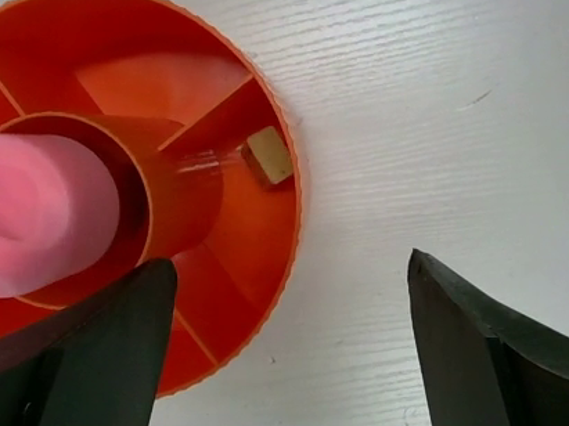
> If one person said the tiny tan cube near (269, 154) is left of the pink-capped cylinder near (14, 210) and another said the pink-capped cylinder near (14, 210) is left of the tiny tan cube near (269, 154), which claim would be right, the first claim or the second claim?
the second claim
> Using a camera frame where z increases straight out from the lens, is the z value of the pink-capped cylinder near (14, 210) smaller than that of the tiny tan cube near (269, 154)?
yes
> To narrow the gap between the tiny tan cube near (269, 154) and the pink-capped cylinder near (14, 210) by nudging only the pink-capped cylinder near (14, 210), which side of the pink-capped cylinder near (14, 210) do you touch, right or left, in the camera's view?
left
